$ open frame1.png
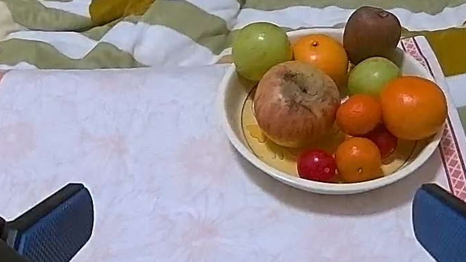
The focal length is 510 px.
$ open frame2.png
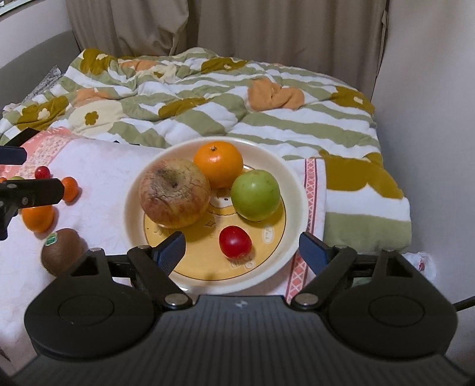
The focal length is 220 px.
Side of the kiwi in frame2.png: left.
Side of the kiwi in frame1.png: right.
